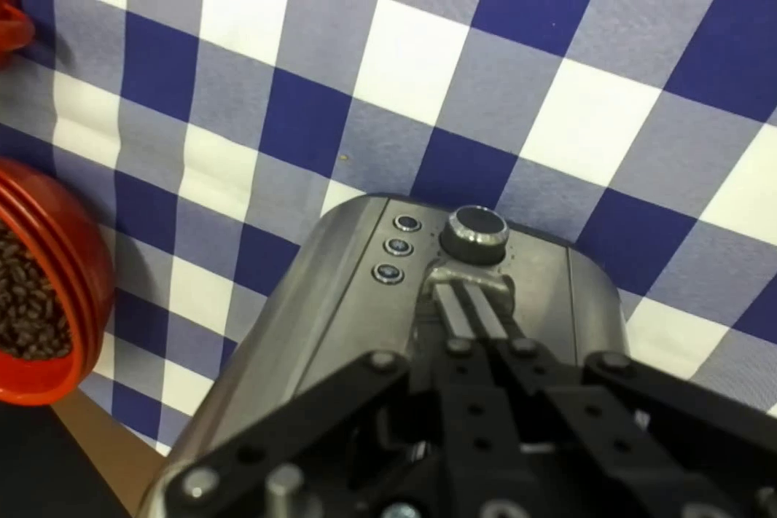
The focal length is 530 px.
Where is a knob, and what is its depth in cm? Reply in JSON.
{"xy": [474, 234], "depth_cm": 20.9}
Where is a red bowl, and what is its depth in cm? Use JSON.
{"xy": [81, 255], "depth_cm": 27.8}
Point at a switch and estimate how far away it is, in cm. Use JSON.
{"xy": [477, 273], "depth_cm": 19.8}
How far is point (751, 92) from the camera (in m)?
0.205
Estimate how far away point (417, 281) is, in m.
0.201
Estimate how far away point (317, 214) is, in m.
0.285
